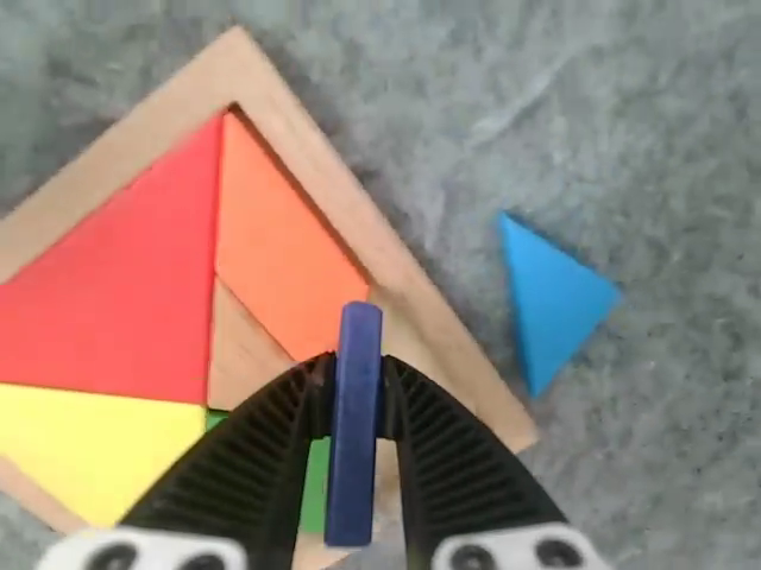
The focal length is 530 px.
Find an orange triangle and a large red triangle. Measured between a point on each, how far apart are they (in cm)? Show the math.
Orange triangle: pixel (274, 239), depth ≈ 12.8 cm
Large red triangle: pixel (119, 309), depth ≈ 13.0 cm
Gap across the image ≈ 4.1 cm
Depth gap = 13.0 - 12.8 = 0.2 cm
Total distance = √(gap across the image² + depth gap²) = √(4.1² + 0.2²) = 4.1 cm
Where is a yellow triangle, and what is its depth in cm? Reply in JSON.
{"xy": [96, 451], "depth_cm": 13.9}
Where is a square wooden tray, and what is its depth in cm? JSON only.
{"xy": [287, 135], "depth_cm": 11.9}
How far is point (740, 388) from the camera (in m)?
0.154
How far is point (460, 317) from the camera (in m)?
0.141
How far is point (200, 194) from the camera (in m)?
0.123
